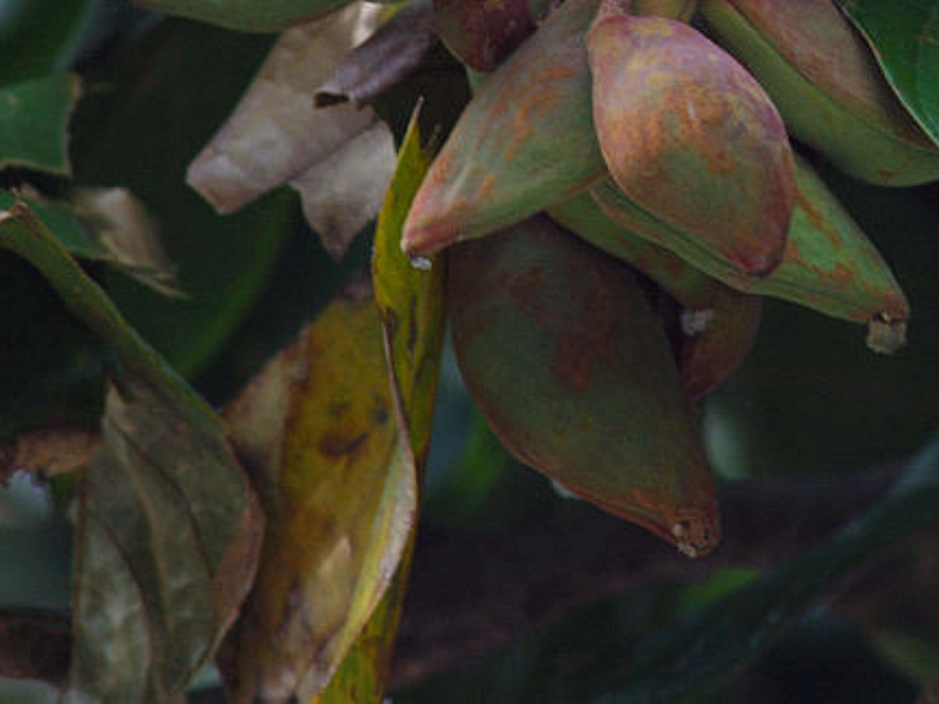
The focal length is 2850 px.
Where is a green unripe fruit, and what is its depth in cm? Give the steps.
Location: (580, 375)
Edges: (478, 243), (709, 550)
Span in pixels = sqrt((709 - 478)^2 + (550 - 243)^2) = 384 px
Physical span: about 8.1 cm
Depth = focal length * physical span / span in pixels = 2850 * 8.1 / 384 = 60.1 cm
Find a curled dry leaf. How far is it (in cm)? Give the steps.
Location: (301, 136)
Edges: (319, 20), (325, 245)
Span in pixels = sqrt((325 - 319)^2 + (245 - 20)^2) = 225 px
Physical span: about 5.4 cm
Depth = focal length * physical span / span in pixels = 2850 * 5.4 / 225 = 68.4 cm
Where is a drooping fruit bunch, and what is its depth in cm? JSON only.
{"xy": [602, 46], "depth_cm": 54.9}
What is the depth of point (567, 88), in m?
0.558
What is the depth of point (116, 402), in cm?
68.6
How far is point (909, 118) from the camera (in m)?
0.595
